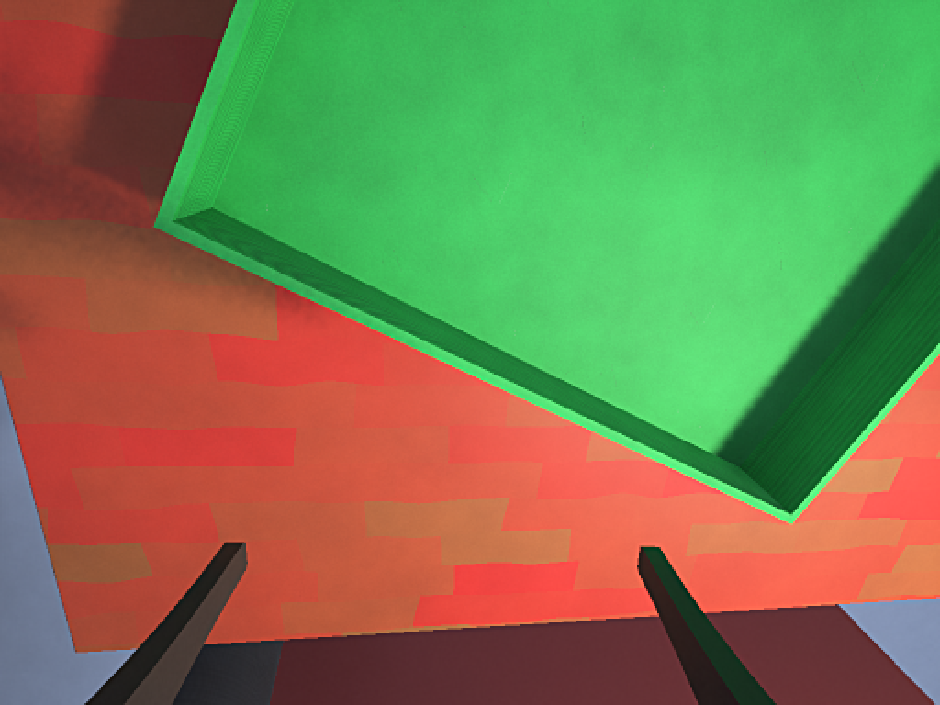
Q1. The tray near (x=601, y=206) vs point (x=546, y=292), closer to tool tip? Reply in plain English.
A1. Looking at the tray near (x=601, y=206) and point (x=546, y=292), the one closer to the robot's fingers is point (x=546, y=292).

Q2. Looking at the image, is point (x=920, y=90) situated on the gripper's left or right? Reply in plain English.
A2. Compared with the jaws, point (x=920, y=90) is off to the right.

Q3. vertical offset, wrist-cam image, gripper line to point (x=920, y=90)
Reply in plain English.
A3. To bring the jaws onto point (x=920, y=90) vertically in the wrist view, the gripper should travel 0.137 m up.

Q4. Along the approach axis only, how far from the fingertips to point (x=700, y=472)? Reply in plain English.
A4. Along the gripper's pointing direction, point (x=700, y=472) lies ahead of the fingertips by 0.083 m.

Q5. Horizontally speaking, is point (x=700, y=472) right of the tool tip?
A5. yes

Q6. how far do the fingers have to go forward to get to point (x=920, y=90)
Reply in plain English.
A6. Measured along the approach axis, the fingertips are short of point (x=920, y=90) by 0.116 m.

